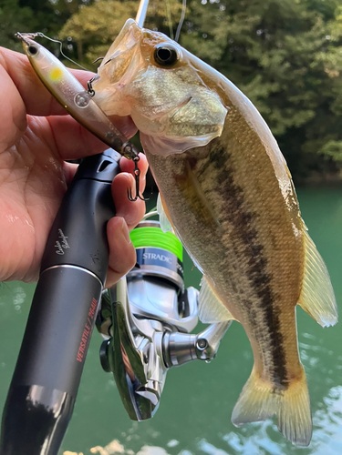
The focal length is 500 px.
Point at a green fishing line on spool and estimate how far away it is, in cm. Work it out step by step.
Position in the image: (157, 240)
Edges: (130, 232), (182, 248)
Span in the image = √((182 - 130)² + (248 - 232)²) = 54 px
Actual span ≈ 4.9 cm
Distance from the camera = focal length · actual span / span in the image = 500 · 4.9 / 54 = 45.4 cm
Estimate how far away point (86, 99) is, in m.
0.234
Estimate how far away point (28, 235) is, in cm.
27.4
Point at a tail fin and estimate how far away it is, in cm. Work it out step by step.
Position in the image: (278, 406)
Edges: (240, 395), (311, 420)
Span in the image = √((311 - 240)² + (420 - 395)²) = 75 px
Actual span ≈ 4.6 cm
Distance from the camera = focal length · actual span / span in the image = 500 · 4.6 / 75 = 30.7 cm
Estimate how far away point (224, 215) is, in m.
0.256
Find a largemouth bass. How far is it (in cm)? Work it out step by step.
Position in the image: (225, 213)
Edges: (130, 20), (309, 439)
Span in the image = √((309 - 130)² + (439 - 20)²) = 456 px
Actual span ≈ 23.5 cm
Distance from the camera = focal length · actual span / span in the image = 500 · 23.5 / 456 = 25.8 cm
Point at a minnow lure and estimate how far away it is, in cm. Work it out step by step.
Position in the image: (74, 96)
Edges: (16, 34), (131, 158)
Span in the image = √((131 - 16)² + (158 - 34)²) = 169 px
Actual span ≈ 8.0 cm
Distance from the camera = focal length · actual span / span in the image = 500 · 8.0 / 169 = 23.7 cm
